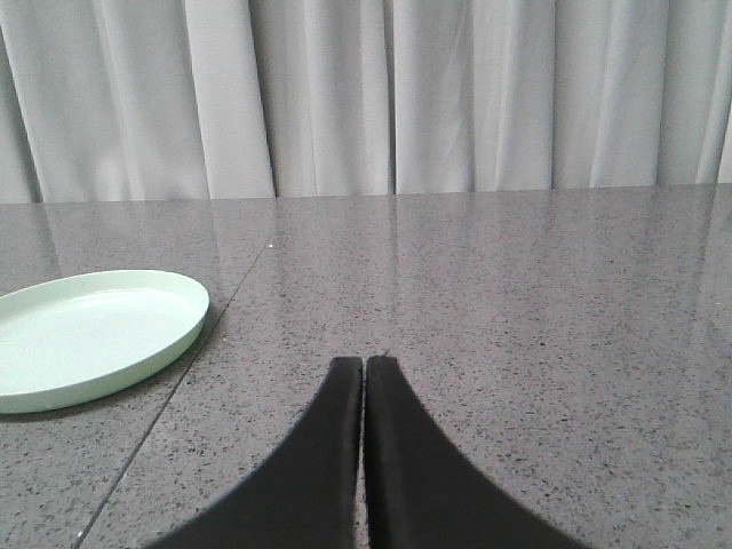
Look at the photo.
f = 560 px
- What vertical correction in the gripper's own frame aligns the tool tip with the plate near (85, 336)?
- Down by 0.133 metres.
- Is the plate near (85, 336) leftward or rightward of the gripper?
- Left.
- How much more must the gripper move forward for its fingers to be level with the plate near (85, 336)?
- ~0.266 metres.
